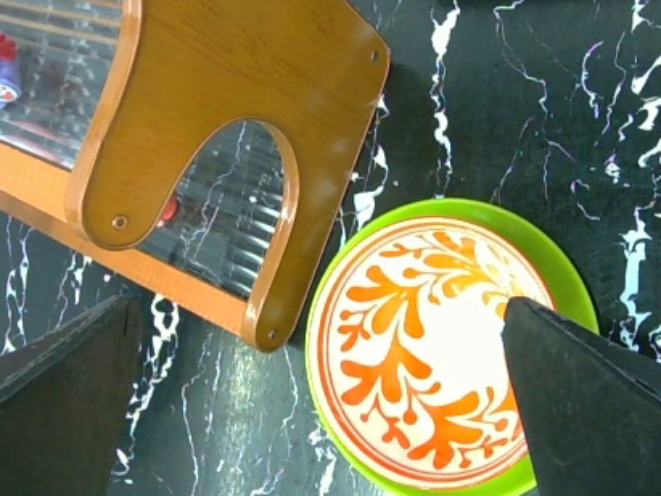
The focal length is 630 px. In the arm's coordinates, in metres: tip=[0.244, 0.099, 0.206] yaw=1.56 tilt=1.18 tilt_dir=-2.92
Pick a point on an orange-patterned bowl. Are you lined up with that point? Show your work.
Orange-patterned bowl: at (425, 348)
Where the gripper would land if lowered straight down: (515, 349)
Gap right in the image ≈ -0.040 m
Gap up in the image ≈ 0.001 m
Image right, in the arm's axes = (cos(yaw), sin(yaw)) = (cos(1.56), sin(1.56)) = (0.011, 1.000)
Image up, in the arm's axes = (-sin(yaw), cos(yaw)) = (-1.000, 0.011)
Move = gap right · image right + gap up · image up = -0.040 · (0.011, 1.000) + 0.001 · (-1.000, 0.011) = (-0.001, -0.040) m
Goal = tip + move = (0.244, 0.099) + (-0.001, -0.040) = (0.243, 0.059) m
Distance to move = √((-0.001)² + (-0.040)²) = 0.040 m
Lined up (within 0.02 m)? 0.040 ≥ 0.02, so no
